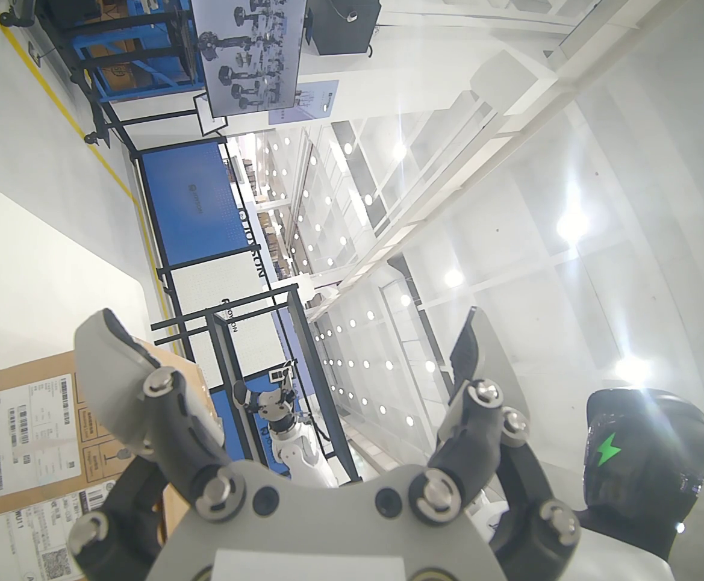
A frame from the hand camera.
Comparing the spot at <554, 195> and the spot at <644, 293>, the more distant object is the spot at <554, 195>.
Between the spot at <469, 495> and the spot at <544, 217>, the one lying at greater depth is the spot at <544, 217>.
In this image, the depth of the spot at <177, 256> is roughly 9.7ft.
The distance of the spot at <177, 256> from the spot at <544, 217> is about 15.9ft.
